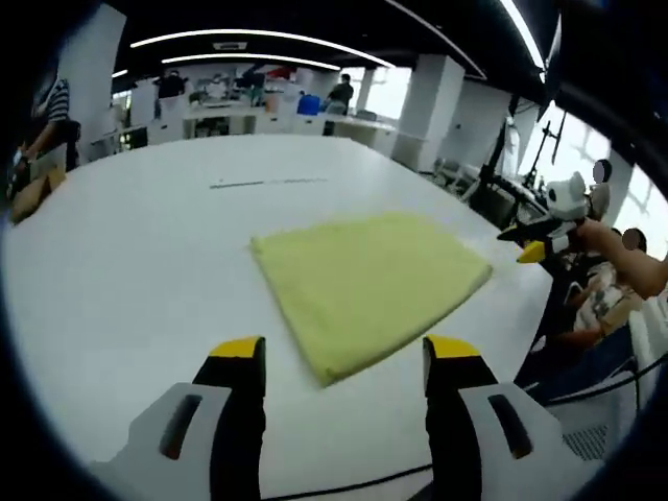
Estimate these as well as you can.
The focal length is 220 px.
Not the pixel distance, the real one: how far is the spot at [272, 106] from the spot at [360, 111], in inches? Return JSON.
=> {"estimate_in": 96.3}
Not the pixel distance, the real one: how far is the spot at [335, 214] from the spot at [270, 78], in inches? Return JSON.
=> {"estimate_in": 248.4}
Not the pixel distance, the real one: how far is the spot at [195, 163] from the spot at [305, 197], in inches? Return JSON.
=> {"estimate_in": 15.0}
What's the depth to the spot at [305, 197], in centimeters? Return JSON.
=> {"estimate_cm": 44.5}
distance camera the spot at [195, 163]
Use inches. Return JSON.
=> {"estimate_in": 19.9}
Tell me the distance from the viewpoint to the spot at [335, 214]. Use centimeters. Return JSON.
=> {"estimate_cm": 41.1}
